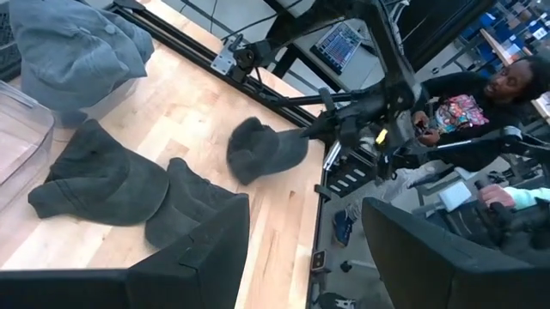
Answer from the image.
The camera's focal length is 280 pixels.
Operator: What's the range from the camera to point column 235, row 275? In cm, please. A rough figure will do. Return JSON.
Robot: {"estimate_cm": 8}
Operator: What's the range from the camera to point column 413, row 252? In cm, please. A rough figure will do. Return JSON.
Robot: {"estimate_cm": 7}
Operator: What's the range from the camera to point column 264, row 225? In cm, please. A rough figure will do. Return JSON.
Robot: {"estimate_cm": 66}
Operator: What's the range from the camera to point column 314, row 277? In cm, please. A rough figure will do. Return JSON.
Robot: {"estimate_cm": 65}
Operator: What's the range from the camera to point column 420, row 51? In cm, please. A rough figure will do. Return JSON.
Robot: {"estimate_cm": 68}
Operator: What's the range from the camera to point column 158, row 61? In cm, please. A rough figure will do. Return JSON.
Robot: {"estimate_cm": 75}
